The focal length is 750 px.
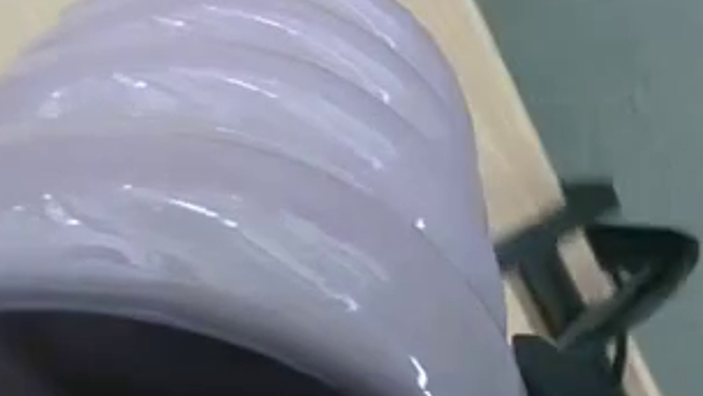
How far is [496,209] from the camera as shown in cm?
26.9

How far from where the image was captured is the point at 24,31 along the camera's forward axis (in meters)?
0.240

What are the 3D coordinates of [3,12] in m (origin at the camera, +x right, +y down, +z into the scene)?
(-0.107, -0.056, 0.239)

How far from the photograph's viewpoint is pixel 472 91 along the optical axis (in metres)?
0.266

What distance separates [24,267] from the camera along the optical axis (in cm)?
6.8

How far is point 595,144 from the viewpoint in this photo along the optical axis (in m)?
1.367

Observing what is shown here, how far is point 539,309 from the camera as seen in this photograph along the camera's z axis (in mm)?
410

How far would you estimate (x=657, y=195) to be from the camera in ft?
4.565

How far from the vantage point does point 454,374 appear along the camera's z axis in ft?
0.245

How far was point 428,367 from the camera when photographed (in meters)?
0.073
